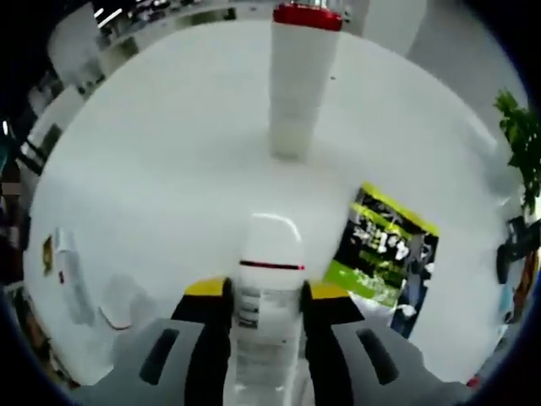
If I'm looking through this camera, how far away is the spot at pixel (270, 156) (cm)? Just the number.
17
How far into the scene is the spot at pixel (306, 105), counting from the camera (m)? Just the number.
0.11
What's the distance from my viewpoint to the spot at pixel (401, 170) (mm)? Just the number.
170
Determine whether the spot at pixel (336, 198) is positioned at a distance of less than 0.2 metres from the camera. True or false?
true
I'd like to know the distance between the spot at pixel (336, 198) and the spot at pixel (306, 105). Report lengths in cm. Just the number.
8
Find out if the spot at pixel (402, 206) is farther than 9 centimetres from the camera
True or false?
true
